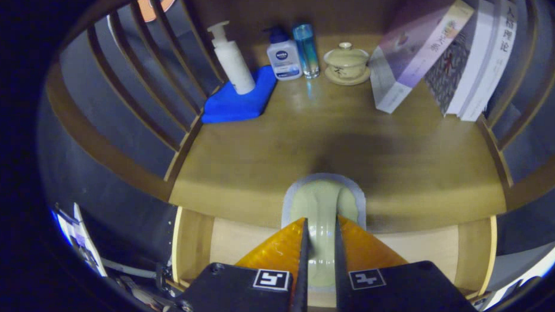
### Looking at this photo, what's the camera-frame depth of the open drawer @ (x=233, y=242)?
About 13.3 inches

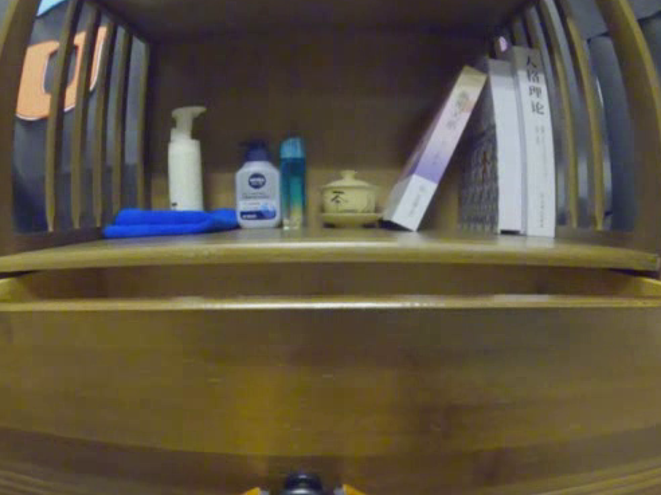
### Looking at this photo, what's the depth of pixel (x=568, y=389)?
About 5.4 inches

